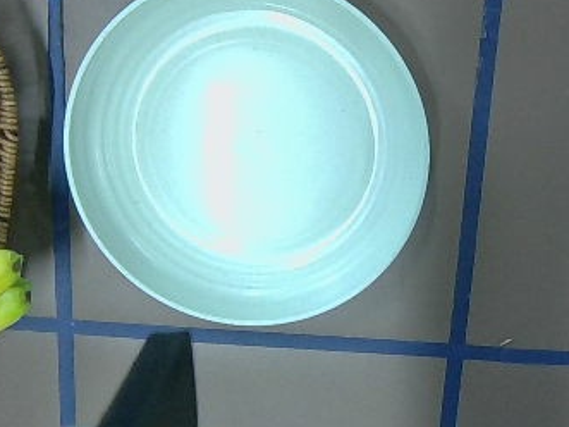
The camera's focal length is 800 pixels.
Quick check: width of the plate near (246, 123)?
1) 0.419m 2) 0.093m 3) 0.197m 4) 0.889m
3) 0.197m
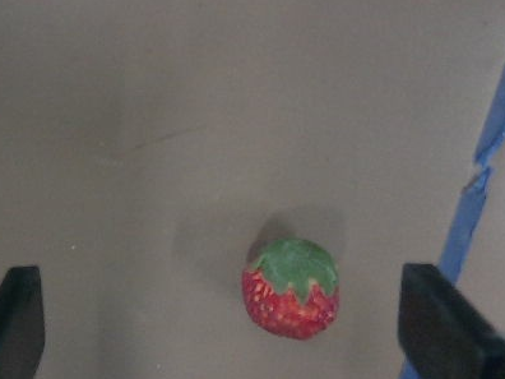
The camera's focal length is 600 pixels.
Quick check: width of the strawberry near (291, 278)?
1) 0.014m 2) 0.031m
2) 0.031m
